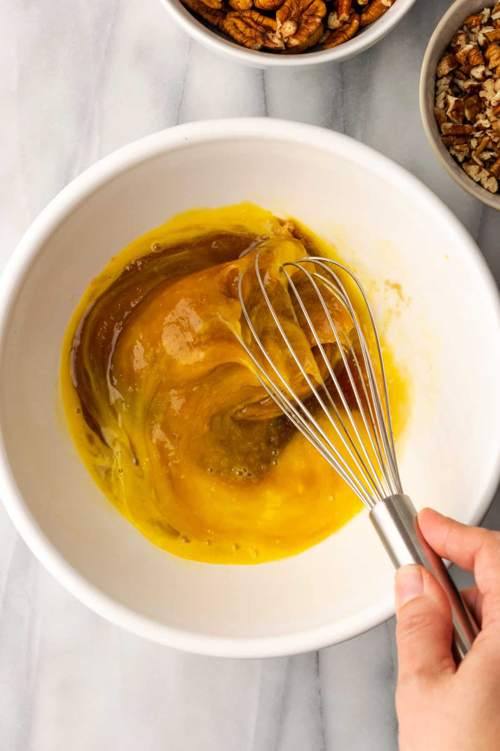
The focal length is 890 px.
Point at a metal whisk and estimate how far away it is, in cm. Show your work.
Position in the image: (339, 415)
Edge pixels: (258, 250), (462, 656)
Size in the image = sqrt((462 - 258)**2 + (656 - 250)**2) = 454 px
Real size ~ 24.0 cm
Depth = focal length * real size / size in the image = 890 * 24.0 / 454 = 47.0 cm
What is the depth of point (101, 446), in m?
0.486
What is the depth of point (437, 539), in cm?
39.8
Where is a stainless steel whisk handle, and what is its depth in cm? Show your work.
Position in the image: (421, 553)
Edge pixels: (383, 501), (471, 645)
Size in the image = sqrt((471 - 383)**2 + (645 - 501)**2) = 169 px
Real size ~ 7.3 cm
Depth = focal length * real size / size in the image = 890 * 7.3 / 169 = 38.4 cm
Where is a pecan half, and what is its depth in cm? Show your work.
Position in the image: (253, 29)
Edge pixels: (224, 18), (284, 44)
Size in the image = sqrt((284 - 224)**2 + (44 - 18)**2) = 65 px
Real size ~ 3.3 cm
Depth = focal length * real size / size in the image = 890 * 3.3 / 65 = 45.2 cm
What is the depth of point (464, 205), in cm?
48.9
